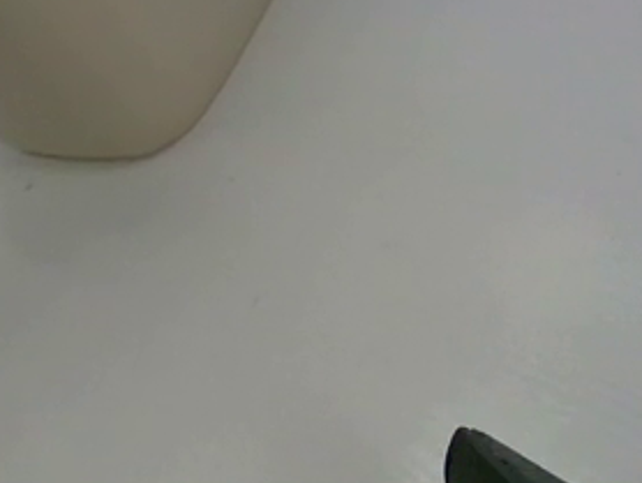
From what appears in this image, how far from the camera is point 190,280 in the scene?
0.431 metres

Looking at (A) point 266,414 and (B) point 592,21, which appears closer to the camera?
(A) point 266,414

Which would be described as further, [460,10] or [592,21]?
[460,10]

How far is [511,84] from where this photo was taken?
1.349 feet

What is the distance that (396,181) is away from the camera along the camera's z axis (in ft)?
1.339

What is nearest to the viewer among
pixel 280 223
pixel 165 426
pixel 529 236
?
pixel 529 236

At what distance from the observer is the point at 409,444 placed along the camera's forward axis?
32.8 centimetres

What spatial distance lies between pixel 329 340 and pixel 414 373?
0.043m

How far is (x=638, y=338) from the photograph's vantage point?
31.4cm

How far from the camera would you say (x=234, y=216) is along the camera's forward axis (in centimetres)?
44.4

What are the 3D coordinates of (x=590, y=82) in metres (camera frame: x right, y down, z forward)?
(0.108, -0.064, 0.391)

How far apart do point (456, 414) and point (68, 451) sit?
18.4 cm

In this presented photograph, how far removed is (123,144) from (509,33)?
206mm

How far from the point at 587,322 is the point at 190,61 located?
25.8cm

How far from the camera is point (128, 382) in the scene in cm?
41.3

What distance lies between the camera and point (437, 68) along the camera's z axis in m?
0.439

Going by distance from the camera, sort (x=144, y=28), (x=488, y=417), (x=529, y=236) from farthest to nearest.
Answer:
(x=144, y=28) → (x=529, y=236) → (x=488, y=417)

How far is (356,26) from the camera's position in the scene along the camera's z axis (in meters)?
0.484

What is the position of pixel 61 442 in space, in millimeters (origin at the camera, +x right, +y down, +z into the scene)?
(-121, 93, 410)

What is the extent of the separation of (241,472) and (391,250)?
0.111 meters

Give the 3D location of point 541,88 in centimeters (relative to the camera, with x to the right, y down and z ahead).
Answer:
(9.1, -6.3, 40.1)

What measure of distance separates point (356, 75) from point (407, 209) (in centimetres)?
9.7
